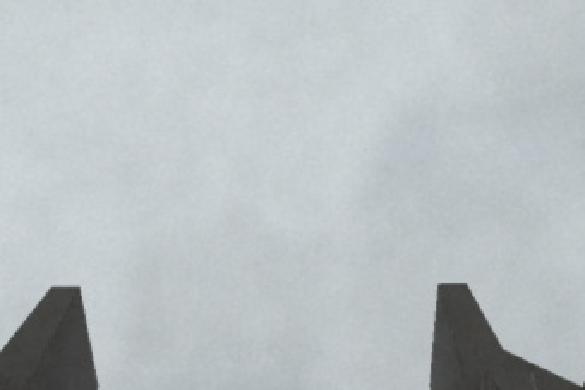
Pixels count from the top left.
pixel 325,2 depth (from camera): 188 millimeters
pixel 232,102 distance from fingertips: 79 millimeters
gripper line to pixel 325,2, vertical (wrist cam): 41 millimeters up
